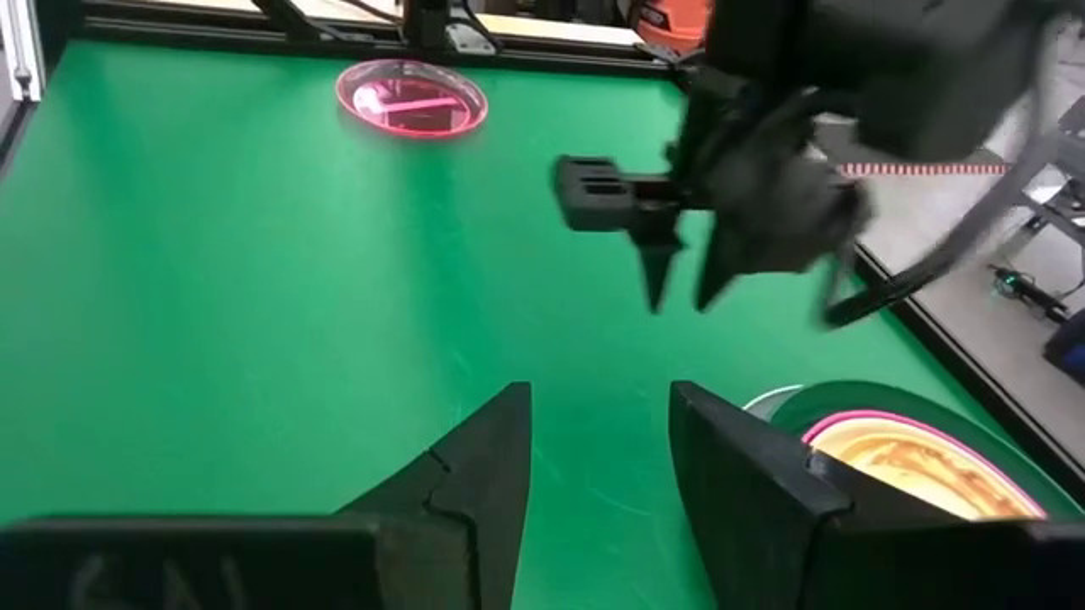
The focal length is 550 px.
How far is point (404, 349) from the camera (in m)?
0.371
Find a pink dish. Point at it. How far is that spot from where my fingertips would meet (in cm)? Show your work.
Where the fingertips would meet: at (600, 401), depth ≈ 10.9 cm
Pink dish: at (412, 97), depth ≈ 59.1 cm
Ahead = object depth − fingertip depth = 59.1 − 10.9 = 48.2 cm
Right of the fingertips ≈ -15.5 cm
Down from the fingertips ≈ -24.4 cm
Straight-line distance = √(ahead² + right² + down²) = √(48.2² + (-15.5)² + (-24.4)²) = 56.2 cm
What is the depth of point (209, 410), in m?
0.310
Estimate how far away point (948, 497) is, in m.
0.347
